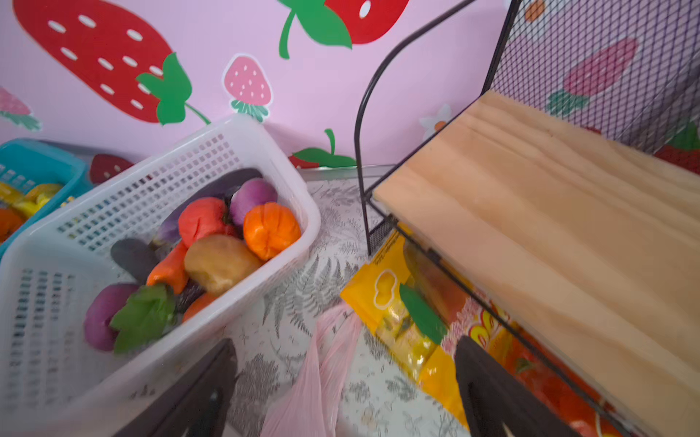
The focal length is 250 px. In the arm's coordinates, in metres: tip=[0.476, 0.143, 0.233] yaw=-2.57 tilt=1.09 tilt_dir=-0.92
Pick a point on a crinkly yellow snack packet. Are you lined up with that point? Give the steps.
Crinkly yellow snack packet: pixel (392, 302)
Where the gripper would land, going straight down: (373, 382)
Offset right in the image ≈ 0.026 m
Offset up in the image ≈ 0.056 m
Image right, in the arm's axes = (cos(yaw), sin(yaw)) = (cos(-2.57), sin(-2.57)) = (-0.841, -0.541)
Image up, in the arm's axes = (-sin(yaw), cos(yaw)) = (0.541, -0.841)
Move = offset right × image right + offset up × image up = 0.026 × (-0.841, -0.541) + 0.056 × (0.541, -0.841) = (0.008, -0.061) m
Target = tip + move = (0.476, 0.143) + (0.008, -0.061) = (0.484, 0.082) m
Length of the move = √(0.008² + (-0.061)²) = 0.062 m
Lined up (within 0.02 m)? 0.062 ≥ 0.02, so no
